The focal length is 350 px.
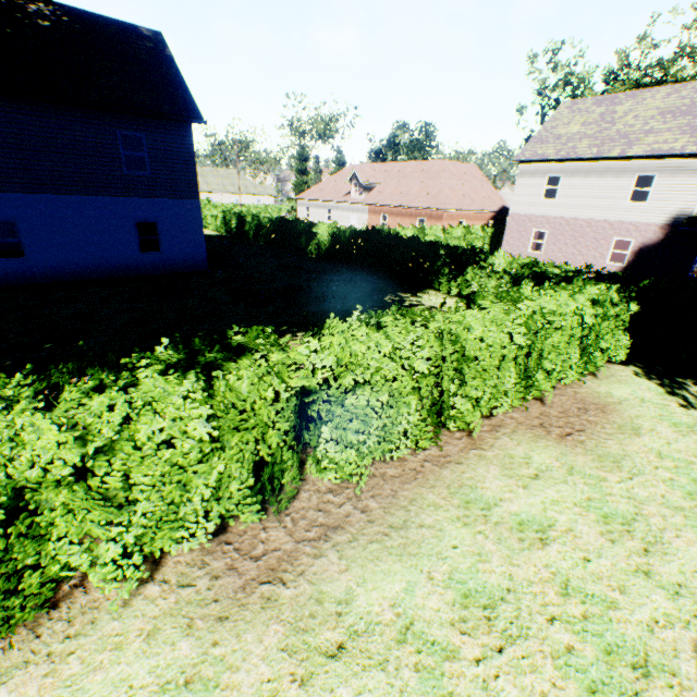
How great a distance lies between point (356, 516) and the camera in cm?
480

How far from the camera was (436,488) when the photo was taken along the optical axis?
5.35 metres

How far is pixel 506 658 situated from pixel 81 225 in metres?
19.3

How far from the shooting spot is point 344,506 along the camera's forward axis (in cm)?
494

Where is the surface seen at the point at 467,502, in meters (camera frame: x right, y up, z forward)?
(1.75, -2.27, 5.12)

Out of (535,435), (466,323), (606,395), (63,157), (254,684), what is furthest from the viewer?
(63,157)

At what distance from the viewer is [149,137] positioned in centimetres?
1535

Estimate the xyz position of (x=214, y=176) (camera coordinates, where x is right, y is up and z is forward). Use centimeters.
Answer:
(-2682, 3421, 6950)

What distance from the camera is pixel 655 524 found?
194 inches

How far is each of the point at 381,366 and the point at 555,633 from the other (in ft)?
11.0

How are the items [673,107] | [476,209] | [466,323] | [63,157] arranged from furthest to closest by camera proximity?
[476,209], [673,107], [63,157], [466,323]

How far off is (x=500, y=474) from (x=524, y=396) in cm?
223

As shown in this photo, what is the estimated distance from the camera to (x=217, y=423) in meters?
3.74

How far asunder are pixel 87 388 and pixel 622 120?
3076 cm

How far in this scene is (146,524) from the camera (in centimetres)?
348

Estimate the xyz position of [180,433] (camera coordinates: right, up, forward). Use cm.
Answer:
(-172, -88, 357)

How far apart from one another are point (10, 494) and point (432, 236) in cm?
2536

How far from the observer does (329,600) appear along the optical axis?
149 inches

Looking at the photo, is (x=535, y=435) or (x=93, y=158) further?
(x=93, y=158)

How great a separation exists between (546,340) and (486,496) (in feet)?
11.8

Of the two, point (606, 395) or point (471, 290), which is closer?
point (606, 395)

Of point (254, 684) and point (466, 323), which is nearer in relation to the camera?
point (254, 684)

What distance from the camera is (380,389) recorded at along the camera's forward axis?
489 centimetres
